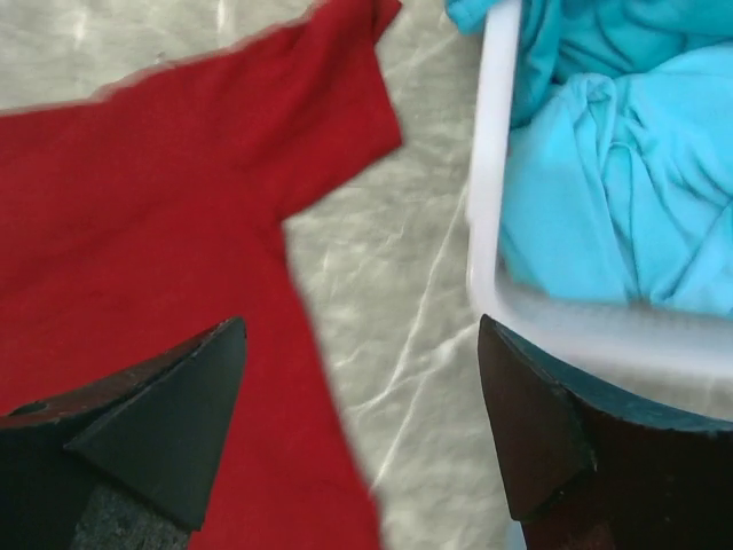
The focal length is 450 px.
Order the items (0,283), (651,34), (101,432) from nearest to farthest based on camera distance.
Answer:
1. (101,432)
2. (651,34)
3. (0,283)

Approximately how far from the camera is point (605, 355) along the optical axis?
0.222m

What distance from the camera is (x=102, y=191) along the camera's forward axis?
0.308 m

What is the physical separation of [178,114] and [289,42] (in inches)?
3.66

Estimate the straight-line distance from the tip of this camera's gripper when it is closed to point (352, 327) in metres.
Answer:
0.171

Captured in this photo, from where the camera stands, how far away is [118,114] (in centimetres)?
31.2

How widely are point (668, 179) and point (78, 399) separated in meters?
0.324

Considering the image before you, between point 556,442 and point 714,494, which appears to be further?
point 556,442

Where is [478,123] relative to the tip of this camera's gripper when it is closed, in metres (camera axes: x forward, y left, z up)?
(0.075, -0.056, 0.093)

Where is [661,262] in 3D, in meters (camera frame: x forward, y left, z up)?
(0.280, -0.179, 0.006)

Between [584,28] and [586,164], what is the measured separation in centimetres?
8.3

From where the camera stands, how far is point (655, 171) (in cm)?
28.2

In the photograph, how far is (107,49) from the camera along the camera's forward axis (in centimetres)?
32.0

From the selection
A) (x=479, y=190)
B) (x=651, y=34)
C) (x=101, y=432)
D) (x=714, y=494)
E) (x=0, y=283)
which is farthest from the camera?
(x=0, y=283)

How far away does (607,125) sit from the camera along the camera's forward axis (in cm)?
28.1

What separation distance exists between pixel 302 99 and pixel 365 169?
65mm

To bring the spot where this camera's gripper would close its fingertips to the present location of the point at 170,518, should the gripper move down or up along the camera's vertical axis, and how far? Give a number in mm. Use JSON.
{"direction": "down", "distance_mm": 34}

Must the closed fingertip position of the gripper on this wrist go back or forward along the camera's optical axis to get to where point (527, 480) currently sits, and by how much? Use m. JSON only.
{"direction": "back", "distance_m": 0.051}

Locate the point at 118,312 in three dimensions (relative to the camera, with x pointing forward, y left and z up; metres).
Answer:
(0.306, 0.176, -0.027)

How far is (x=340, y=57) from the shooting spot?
318mm

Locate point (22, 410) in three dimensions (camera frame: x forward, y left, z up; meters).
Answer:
(0.073, 0.058, -0.023)

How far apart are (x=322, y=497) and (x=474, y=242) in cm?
21.1

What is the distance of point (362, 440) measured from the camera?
31.5 cm

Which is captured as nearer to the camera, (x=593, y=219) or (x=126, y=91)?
(x=593, y=219)

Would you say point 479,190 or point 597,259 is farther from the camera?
point 597,259

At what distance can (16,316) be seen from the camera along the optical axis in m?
0.304

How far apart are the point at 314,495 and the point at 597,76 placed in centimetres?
33.5
